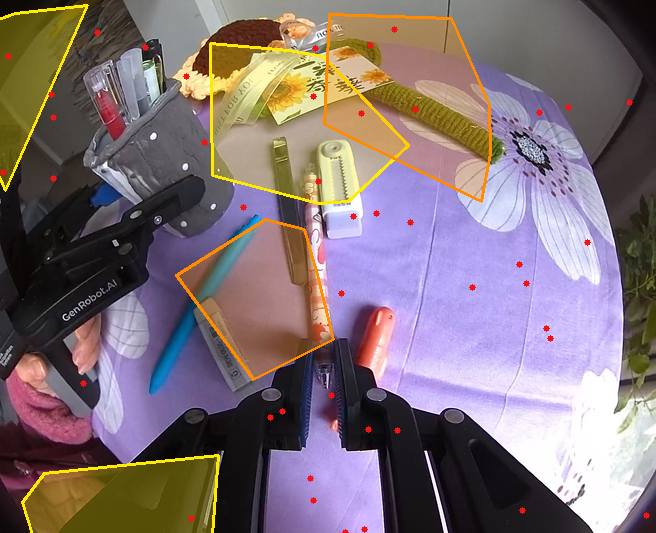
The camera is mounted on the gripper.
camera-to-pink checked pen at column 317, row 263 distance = 14.4cm.
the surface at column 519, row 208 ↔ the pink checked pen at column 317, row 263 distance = 15.7cm.
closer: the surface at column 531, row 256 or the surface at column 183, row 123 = The surface at column 183, row 123.
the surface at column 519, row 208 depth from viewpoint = 14.4cm.
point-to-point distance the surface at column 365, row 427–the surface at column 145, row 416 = 16.6cm.
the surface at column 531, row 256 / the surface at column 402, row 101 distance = 16.0cm.
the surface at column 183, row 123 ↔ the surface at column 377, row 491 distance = 23.2cm.
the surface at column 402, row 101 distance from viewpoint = 16.9cm.
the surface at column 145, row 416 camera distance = 13.0cm.
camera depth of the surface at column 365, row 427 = 7.1cm.
